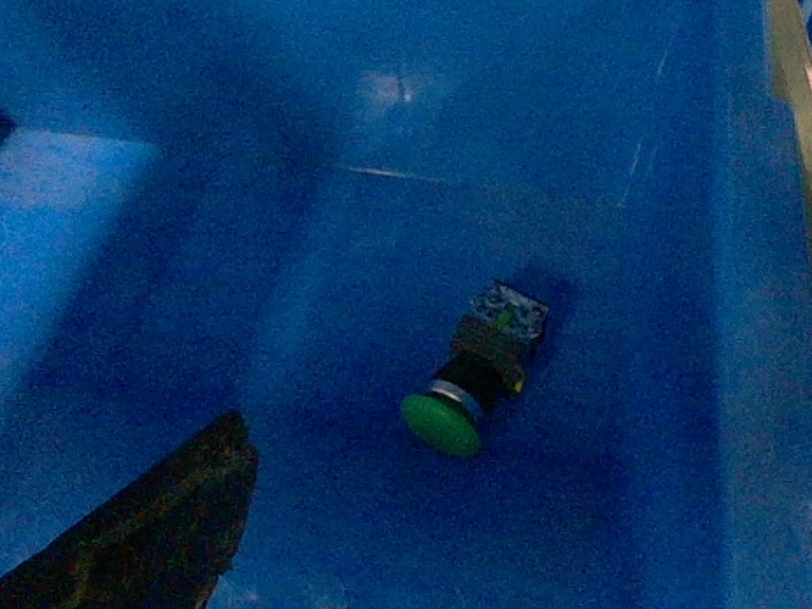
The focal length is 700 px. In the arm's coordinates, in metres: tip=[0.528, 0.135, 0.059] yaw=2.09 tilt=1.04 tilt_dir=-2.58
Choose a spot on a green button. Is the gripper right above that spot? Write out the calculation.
Green button: at (463, 392)
Spot straight below the gripper: (538, 585)
Offset right in the picture ≈ -0.030 m
Offset up in the picture ≈ 0.071 m
Picture right, in the arm's axes = (cos(yaw), sin(yaw)) = (cos(2.09), sin(2.09)) = (-0.496, 0.868)
Picture up, in the arm's axes = (-sin(yaw), cos(yaw)) = (-0.868, -0.496)
Move = offset right * picture right + offset up * picture up = -0.030 * (-0.496, 0.868) + 0.071 * (-0.868, -0.496) = (-0.047, -0.061) m
Target = tip + move = (0.528, 0.135) + (-0.047, -0.061) = (0.481, 0.074) m
Length of the move = sqrt((-0.047)^2 + (-0.061)^2) = 0.077 m
Lined up (within 0.02 m)? 0.077 >= 0.02, so no
